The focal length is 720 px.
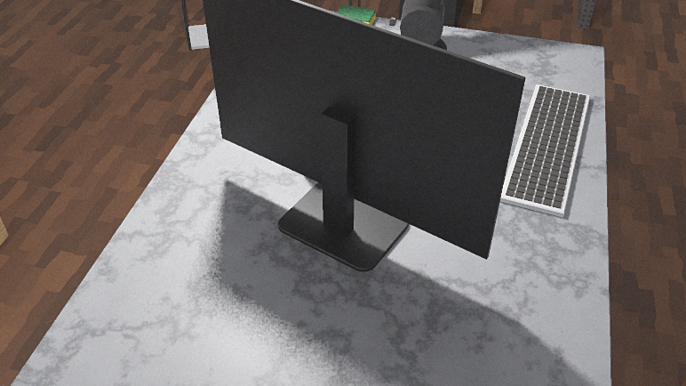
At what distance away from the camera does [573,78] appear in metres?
1.79

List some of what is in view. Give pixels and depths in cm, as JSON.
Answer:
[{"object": "monitor", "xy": [361, 122], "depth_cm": 121.0}, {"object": "keyboard", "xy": [546, 151], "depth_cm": 156.1}]

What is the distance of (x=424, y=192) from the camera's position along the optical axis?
1.22 meters

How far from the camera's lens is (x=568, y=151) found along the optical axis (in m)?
1.56

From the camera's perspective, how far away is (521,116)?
1.68 meters

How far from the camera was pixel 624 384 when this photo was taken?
86.07 inches

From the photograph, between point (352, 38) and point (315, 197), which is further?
point (315, 197)

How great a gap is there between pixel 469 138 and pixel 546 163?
496 millimetres

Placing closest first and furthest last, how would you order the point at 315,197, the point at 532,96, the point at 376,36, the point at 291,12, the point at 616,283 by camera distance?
the point at 376,36 < the point at 291,12 < the point at 315,197 < the point at 532,96 < the point at 616,283

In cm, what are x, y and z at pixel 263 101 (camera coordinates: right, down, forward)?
(-14.7, -16.9, 132.7)

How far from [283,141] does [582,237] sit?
60.7 cm

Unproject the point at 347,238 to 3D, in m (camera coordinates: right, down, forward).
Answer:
(0.009, 0.088, 1.373)

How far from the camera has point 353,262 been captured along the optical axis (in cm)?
132.9

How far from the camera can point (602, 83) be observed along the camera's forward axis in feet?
5.84

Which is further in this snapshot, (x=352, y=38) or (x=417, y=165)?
(x=417, y=165)

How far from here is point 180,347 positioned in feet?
3.95

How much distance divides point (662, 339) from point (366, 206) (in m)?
1.39

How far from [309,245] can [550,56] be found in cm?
91.1
